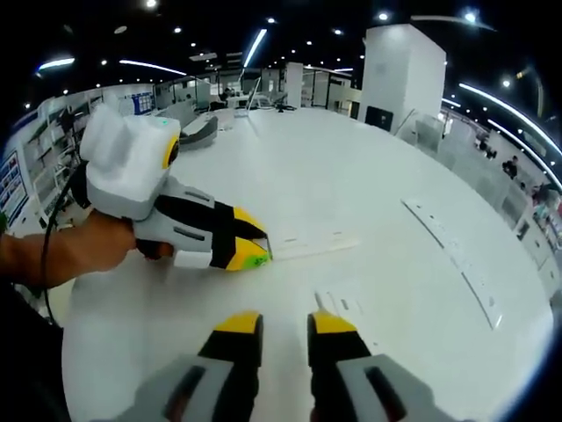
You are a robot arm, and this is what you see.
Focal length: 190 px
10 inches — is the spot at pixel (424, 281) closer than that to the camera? Yes.
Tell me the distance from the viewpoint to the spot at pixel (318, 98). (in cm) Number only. 503.8
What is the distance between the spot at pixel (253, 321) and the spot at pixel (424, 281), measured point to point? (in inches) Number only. 7.9
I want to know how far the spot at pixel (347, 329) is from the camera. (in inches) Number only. 3.3
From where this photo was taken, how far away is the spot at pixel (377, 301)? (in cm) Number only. 15.4
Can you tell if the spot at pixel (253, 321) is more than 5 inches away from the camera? No.
